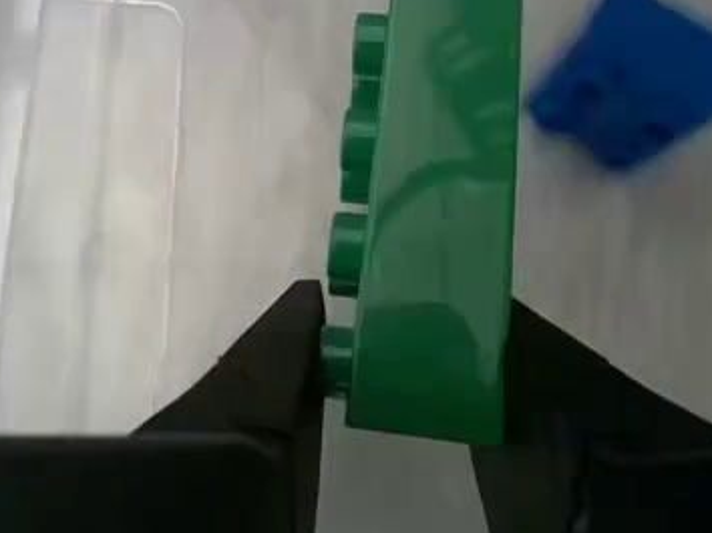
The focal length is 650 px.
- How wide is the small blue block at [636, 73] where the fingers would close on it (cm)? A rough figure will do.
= 3
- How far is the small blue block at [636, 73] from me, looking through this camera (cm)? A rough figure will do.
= 13
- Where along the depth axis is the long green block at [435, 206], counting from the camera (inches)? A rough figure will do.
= 3
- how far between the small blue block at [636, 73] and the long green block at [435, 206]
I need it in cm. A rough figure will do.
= 7
